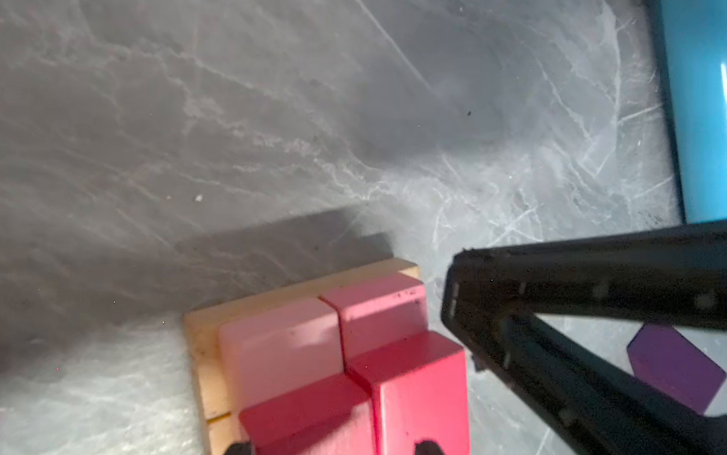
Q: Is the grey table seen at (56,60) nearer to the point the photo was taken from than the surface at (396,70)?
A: yep
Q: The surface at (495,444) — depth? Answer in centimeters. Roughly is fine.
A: I'd estimate 21 centimeters.
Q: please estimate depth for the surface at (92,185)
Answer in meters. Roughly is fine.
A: About 0.11 meters from the camera.
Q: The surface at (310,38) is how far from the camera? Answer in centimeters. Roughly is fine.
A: Depth: 14 centimeters.
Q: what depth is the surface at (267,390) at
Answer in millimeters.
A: The camera is 113 millimeters from the surface at (267,390).
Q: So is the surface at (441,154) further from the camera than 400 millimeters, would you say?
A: nope
